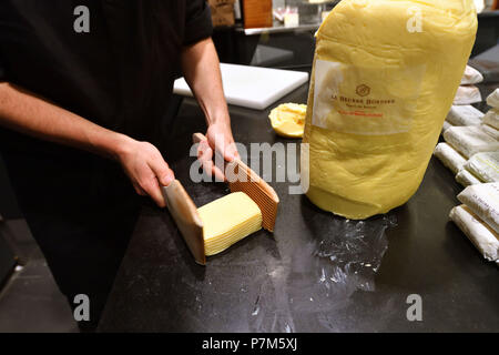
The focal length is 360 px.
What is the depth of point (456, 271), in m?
0.631
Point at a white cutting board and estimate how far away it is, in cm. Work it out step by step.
Pixel: (252, 84)
Edge pixels: (173, 89), (307, 80)
Span in the image = √((307 - 173)² + (89 - 80)²) = 134 px
Real span ≈ 47.2 cm
Depth = focal length × real span / span in the image = 360 × 47.2 / 134 = 126.8 cm
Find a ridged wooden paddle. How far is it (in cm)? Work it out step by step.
Pixel: (252, 189)
Edge pixels: (201, 133), (276, 216)
Span in the image = √((276 - 201)² + (216 - 133)²) = 112 px
Real span ≈ 21.7 cm
Depth = focal length × real span / span in the image = 360 × 21.7 / 112 = 69.8 cm
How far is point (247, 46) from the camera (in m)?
1.563
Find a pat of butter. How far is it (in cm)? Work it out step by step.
Pixel: (228, 221)
Edge pixels: (204, 241), (254, 202)
Span in the image = √((254 - 204)² + (241 - 202)²) = 63 px
Real span ≈ 11.9 cm
Depth = focal length × real span / span in the image = 360 × 11.9 / 63 = 68.0 cm
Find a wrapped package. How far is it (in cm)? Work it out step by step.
Pixel: (449, 156)
Edge pixels: (437, 145), (461, 168)
Span in the image = √((461 - 437)² + (168 - 145)²) = 33 px
Real span ≈ 7.6 cm
Depth = focal length × real span / span in the image = 360 × 7.6 / 33 = 82.9 cm
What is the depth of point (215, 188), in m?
0.828
